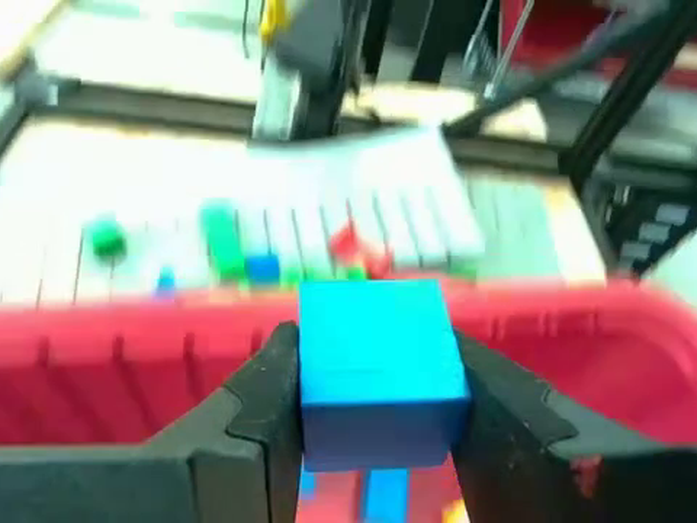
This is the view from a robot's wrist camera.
I'm wondering whether the green block at (103, 234) is less wide than 8 cm.
Options: No | Yes
Yes
Which of the small blue block at (385, 496) and the green block at (103, 234) is at the front, depth-wise?
Options: the green block | the small blue block
the small blue block
